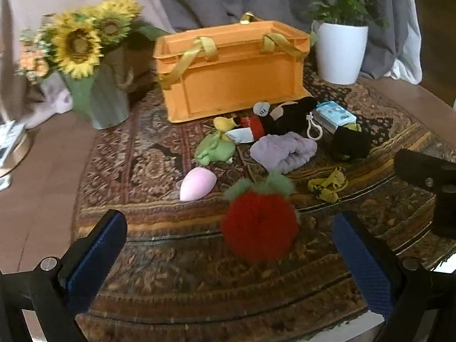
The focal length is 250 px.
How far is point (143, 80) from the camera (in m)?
0.646
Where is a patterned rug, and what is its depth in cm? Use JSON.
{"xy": [176, 299], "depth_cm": 21.5}
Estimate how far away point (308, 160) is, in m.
0.353
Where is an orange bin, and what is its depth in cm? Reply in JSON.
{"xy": [215, 70], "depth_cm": 43.5}
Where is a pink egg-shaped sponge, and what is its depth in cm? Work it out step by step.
Location: (199, 180)
Opposite edges: (187, 201), (207, 169)
Span in pixels = √((207 - 187)² + (201 - 169)²) = 38 px
True span ≈ 4.9 cm
Distance from the camera = focal length · true span / span in pixels = 250 · 4.9 / 38 = 32.2 cm
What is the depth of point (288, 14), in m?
0.594
